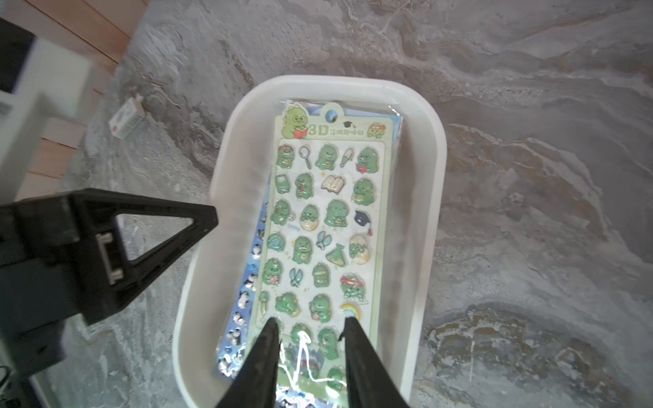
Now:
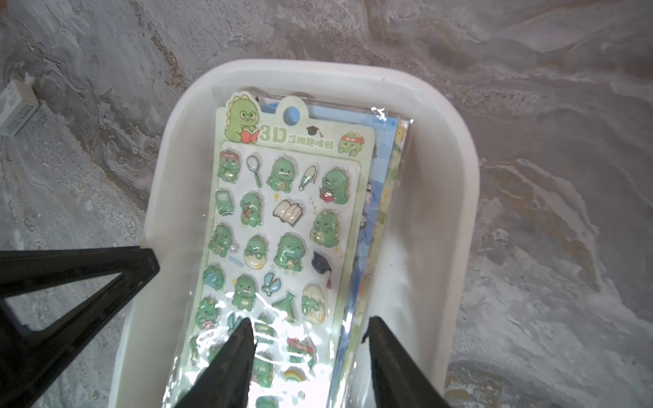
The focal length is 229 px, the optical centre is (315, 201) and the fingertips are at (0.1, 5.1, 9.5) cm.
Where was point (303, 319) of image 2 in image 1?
[351, 262]
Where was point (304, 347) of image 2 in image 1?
[355, 282]
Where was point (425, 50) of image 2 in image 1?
[448, 62]
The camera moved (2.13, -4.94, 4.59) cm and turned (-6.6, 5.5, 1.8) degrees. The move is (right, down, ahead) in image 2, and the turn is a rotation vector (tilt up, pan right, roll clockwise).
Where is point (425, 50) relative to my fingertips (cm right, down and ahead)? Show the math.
Match in image 1: (448, 62)
Lens distortion: small, but non-square pixels can throw off triangulation
Estimated depth ≈ 16.4 cm
Right of the camera ≈ 7.9 cm
Down from the camera ≈ -10.1 cm
From the fingertips = (right, down, depth) - fingertips = (7.9, -10.1, 16.4) - (0.1, 5.1, 9.5) = (7.8, -15.2, 6.9) cm
Between the fingers? no
